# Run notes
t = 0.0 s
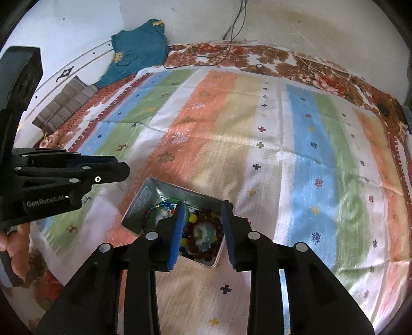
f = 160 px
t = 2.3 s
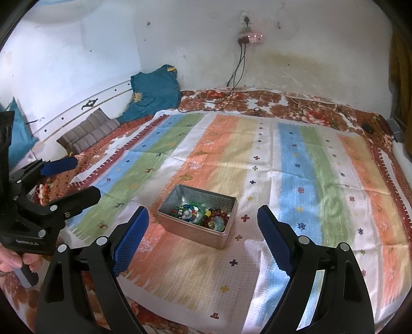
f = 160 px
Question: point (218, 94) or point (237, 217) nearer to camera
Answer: point (237, 217)

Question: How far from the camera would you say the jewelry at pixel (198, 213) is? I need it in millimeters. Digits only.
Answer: 364

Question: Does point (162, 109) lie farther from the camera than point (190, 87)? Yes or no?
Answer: No

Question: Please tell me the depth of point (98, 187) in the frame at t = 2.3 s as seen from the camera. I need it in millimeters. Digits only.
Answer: 460

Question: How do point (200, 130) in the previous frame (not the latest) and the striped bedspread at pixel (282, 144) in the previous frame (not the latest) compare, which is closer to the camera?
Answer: striped bedspread at pixel (282, 144) in the previous frame (not the latest)

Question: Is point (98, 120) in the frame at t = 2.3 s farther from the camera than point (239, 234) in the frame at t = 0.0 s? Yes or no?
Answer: Yes

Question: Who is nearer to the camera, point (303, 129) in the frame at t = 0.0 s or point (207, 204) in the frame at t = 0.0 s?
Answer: point (207, 204) in the frame at t = 0.0 s

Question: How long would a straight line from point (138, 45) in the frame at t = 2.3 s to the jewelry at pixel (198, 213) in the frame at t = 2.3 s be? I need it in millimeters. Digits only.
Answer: 1538

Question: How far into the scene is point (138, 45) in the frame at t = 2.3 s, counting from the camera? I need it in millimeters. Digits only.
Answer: 1038

